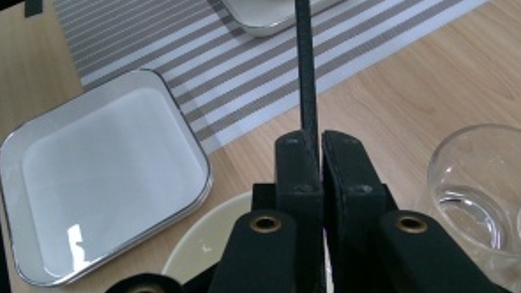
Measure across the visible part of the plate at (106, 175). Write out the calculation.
True size ≈ 15.3 cm
Opposite edges: (8, 225), (186, 123)
Apparent size = √((186 − 8)² + (225 − 123)²) = 205 px
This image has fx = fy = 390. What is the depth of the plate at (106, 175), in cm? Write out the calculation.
Distance = focal length × true size / apparent size = 390 × 15.3 / 205 = 29.1 cm
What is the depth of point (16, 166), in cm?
32.4
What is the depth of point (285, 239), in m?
0.067
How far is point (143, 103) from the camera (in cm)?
34.6
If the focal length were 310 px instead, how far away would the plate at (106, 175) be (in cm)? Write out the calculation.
Distance = focal length × true size / apparent size = 310 × 15.3 / 205 = 23.1 cm
